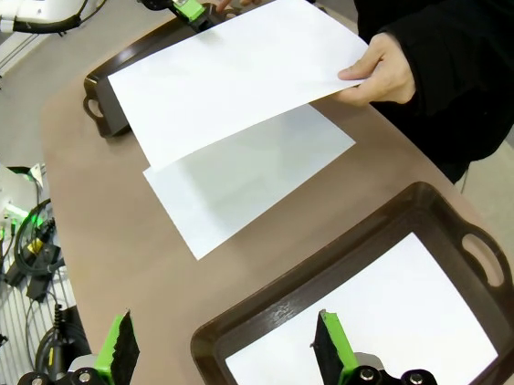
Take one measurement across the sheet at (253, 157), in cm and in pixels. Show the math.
Physical size ~ 30.1 cm
Edges: (170, 216), (319, 112)
Size in pixels = sqrt((319 - 170)**2 + (216 - 112)**2) = 182 px
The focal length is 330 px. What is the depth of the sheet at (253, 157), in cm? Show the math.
Distance = focal length * physical size / size in pixels = 330 * 30.1 / 182 = 54.6 cm
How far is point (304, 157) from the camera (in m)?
0.491
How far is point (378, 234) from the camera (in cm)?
40.3
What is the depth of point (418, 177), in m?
0.420
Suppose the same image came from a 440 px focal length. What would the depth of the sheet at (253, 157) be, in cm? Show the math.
Distance = focal length * physical size / size in pixels = 440 * 30.1 / 182 = 72.8 cm
